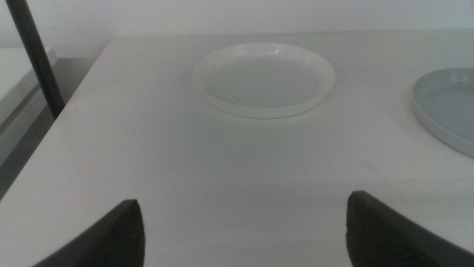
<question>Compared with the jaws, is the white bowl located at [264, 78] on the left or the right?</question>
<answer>right</answer>
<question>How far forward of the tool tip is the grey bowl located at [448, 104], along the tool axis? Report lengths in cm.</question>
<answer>28.8 cm</answer>
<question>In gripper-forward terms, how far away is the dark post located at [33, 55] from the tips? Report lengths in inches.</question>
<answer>11.2 in</answer>
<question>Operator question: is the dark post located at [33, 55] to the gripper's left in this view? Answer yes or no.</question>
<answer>yes</answer>
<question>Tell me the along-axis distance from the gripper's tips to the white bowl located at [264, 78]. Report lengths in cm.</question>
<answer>36.2 cm</answer>
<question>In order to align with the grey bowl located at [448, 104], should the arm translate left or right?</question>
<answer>right</answer>
